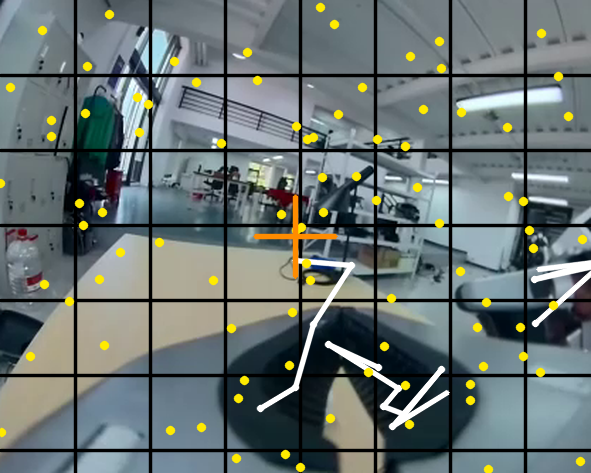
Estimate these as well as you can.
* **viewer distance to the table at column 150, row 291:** 55 centimetres
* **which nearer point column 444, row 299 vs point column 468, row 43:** point column 468, row 43
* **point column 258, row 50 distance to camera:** 193 centimetres
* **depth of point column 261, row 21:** 143 centimetres
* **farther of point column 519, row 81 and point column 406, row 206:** point column 406, row 206
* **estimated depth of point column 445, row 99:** 206 centimetres
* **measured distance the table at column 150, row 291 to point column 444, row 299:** 330 centimetres
